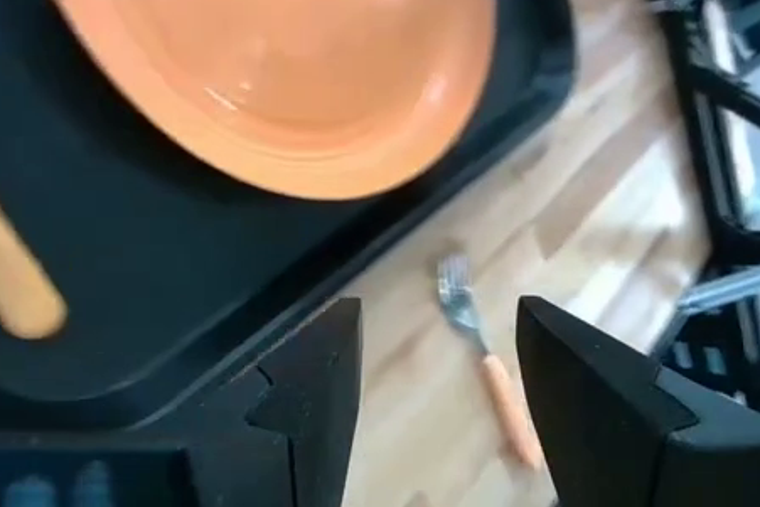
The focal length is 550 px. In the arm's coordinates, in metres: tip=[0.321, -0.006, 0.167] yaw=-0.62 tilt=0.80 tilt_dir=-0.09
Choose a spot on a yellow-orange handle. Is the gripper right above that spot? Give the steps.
Yellow-orange handle: pixel (5, 268)
Where the gripper would land: (157, 279)
Gap right in the image ~ -0.058 m
Gap up in the image ~ 0.007 m
Image right, in the arm's axes = (cos(yaw), sin(yaw)) = (cos(-0.62), sin(-0.62)) = (0.814, -0.581)
Image up, in the arm's axes = (-sin(yaw), cos(yaw)) = (0.581, 0.814)
Move = gap right * image right + gap up * image up = -0.058 * (0.814, -0.581) + 0.007 * (0.581, 0.814) = (-0.043, 0.039) m
Goal = tip + move = (0.321, -0.006) + (-0.043, 0.039) = (0.278, 0.033) m
Distance to move = sqrt((-0.043)**2 + 0.039**2) = 0.058 m
Lined up (within 0.02 m)? 0.058 >= 0.02, so no
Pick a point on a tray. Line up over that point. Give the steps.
Tray: pixel (196, 263)
Where the gripper would land: (157, 279)
Gap right in the image ~ 0.018 m
Gap up in the image ~ 0.006 m
Image right, in the arm's axes = (cos(yaw), sin(yaw)) = (cos(-0.62), sin(-0.62)) = (0.814, -0.581)
Image up, in the arm's axes = (-sin(yaw), cos(yaw)) = (0.581, 0.814)
Move = gap right * image right + gap up * image up = 0.018 * (0.814, -0.581) + 0.006 * (0.581, 0.814) = (0.018, -0.006) m
Goal = tip + move = (0.321, -0.006) + (0.018, -0.006) = (0.339, -0.012) m
Distance to move = sqrt(0.018**2 + (-0.006)**2) = 0.019 m
Lined up before the move (within 0.02 m)? 0.019 < 0.02, so yes
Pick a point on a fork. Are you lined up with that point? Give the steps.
Fork: pixel (454, 285)
Where the gripper would land: (157, 279)
Gap right in the image ~ 0.198 m
Gap up in the image ~ -0.014 m
Image right, in the arm's axes = (cos(yaw), sin(yaw)) = (cos(-0.62), sin(-0.62)) = (0.814, -0.581)
Image up, in the arm's axes = (-sin(yaw), cos(yaw)) = (0.581, 0.814)
Move = gap right * image right + gap up * image up = 0.198 * (0.814, -0.581) + (-0.014) * (0.581, 0.814) = (0.153, -0.126) m
Goal = tip + move = (0.321, -0.006) + (0.153, -0.126) = (0.474, -0.132) m
Distance to move = sqrt(0.153**2 + (-0.126)**2) = 0.198 m
Lined up (within 0.02 m)? 0.198 >= 0.02, so no
